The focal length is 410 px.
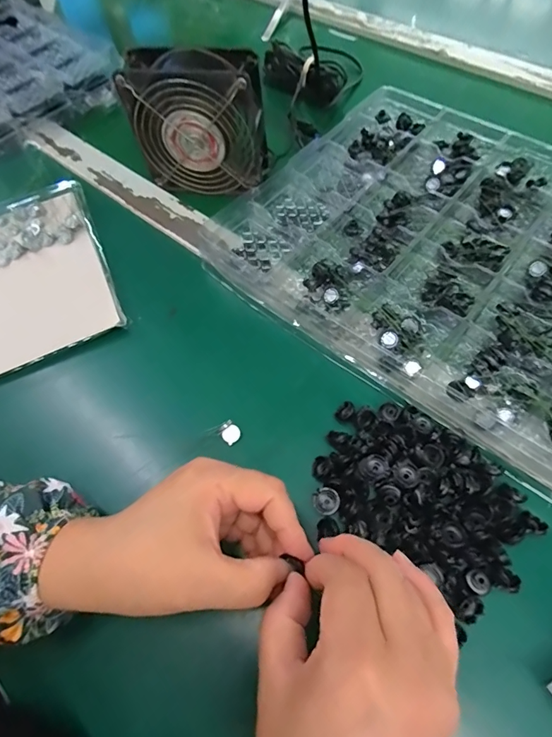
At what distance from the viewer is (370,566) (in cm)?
18.3

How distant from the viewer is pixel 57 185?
16.79 inches

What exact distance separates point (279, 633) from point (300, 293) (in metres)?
0.23

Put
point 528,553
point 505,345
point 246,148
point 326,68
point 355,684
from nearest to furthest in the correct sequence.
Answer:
point 355,684 < point 528,553 < point 505,345 < point 246,148 < point 326,68

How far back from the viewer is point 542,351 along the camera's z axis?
0.977 feet

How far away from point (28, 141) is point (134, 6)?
712mm

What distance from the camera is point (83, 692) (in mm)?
237

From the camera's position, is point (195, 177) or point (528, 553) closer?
point (528, 553)

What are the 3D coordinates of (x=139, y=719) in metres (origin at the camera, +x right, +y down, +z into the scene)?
(-0.079, 0.203, 0.238)

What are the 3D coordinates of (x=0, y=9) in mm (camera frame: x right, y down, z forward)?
(-411, -536, 613)

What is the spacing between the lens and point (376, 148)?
1.390 feet

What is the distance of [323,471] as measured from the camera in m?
0.28

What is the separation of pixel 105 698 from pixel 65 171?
466mm

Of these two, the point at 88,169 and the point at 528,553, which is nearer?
the point at 528,553

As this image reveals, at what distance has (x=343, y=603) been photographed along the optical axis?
0.538 ft

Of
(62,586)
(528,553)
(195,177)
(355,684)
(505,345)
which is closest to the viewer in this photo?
(355,684)

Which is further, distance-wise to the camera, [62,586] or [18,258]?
[18,258]

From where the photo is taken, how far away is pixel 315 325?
34.0 cm

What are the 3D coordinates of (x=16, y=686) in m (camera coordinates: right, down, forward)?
(-0.145, 0.177, 0.228)

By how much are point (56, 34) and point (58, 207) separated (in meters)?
0.35

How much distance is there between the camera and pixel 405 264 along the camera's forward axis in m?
0.35

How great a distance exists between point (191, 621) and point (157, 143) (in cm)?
41.1

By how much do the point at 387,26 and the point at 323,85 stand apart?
0.621ft
